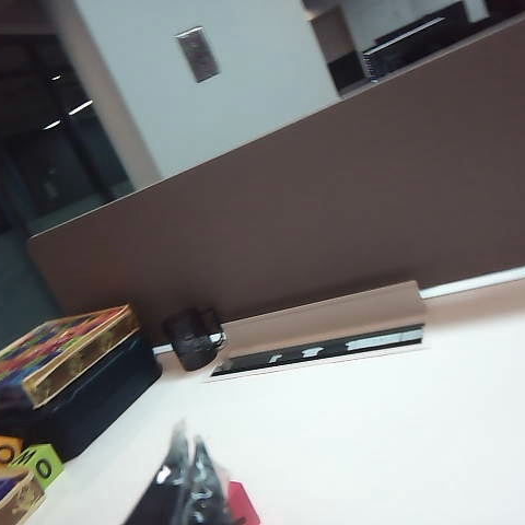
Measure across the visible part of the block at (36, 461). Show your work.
True size ≈ 6.6 cm
Endpoints: (24, 449), (54, 479)
Size in the image = √((54 − 24)² + (479 − 449)²) = 42 px
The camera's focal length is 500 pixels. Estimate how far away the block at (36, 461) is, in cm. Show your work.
Depth = focal length × true size ÷ size in the image = 500 × 6.6 ÷ 42 = 78.6 cm
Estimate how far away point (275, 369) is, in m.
0.816
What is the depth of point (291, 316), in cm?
87.8
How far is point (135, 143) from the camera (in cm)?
235.1
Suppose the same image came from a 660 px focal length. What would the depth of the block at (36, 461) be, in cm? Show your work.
Depth = focal length × true size ÷ size in the image = 660 × 6.6 ÷ 42 = 103.7 cm
